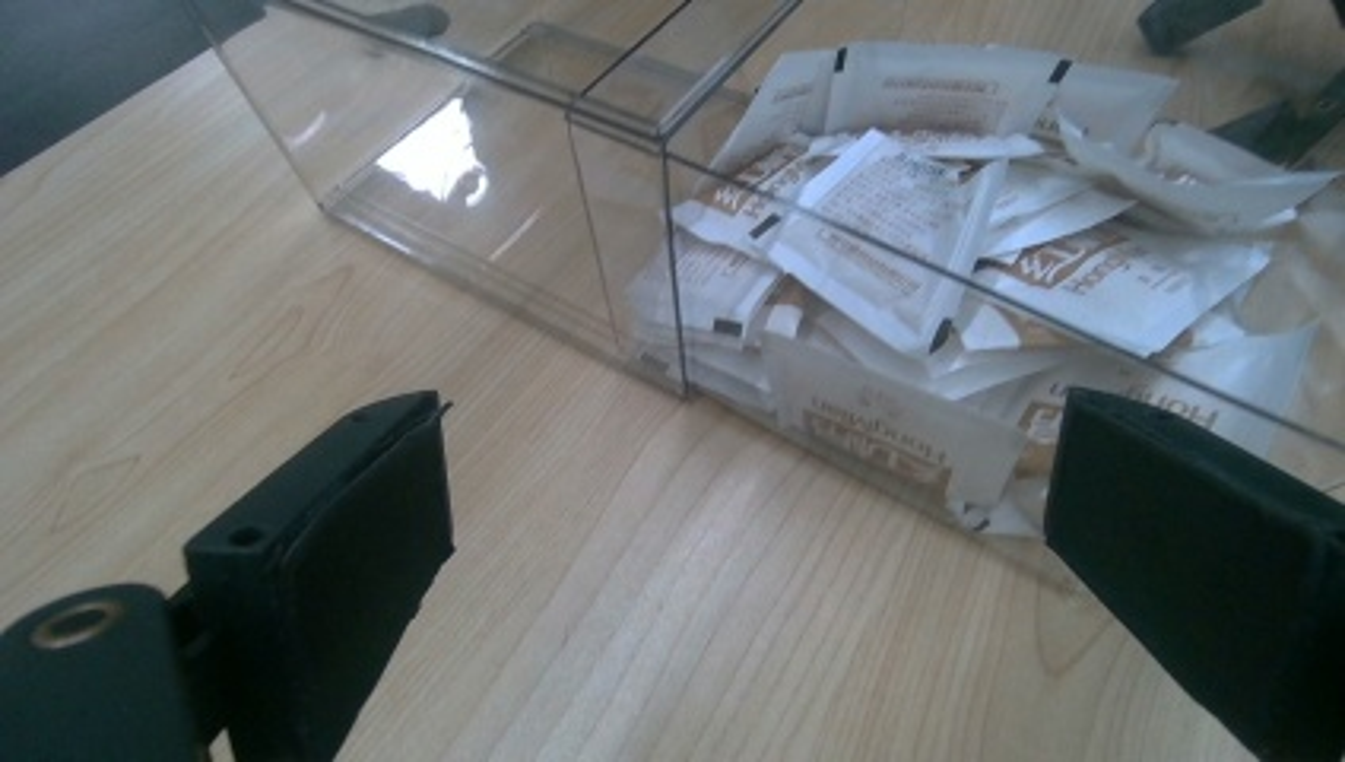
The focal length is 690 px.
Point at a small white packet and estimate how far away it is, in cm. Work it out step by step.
Pixel: (911, 87)
Endpoints: (833, 86), (1055, 91)
Span in the image = sqrt((1055 - 833)^2 + (91 - 86)^2) = 222 px
Real span: about 6.8 cm
Distance from the camera = focal length * real span / span in the image = 690 * 6.8 / 222 = 21.1 cm
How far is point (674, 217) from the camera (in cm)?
15.9
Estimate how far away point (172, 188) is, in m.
0.30
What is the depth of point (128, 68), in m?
1.36
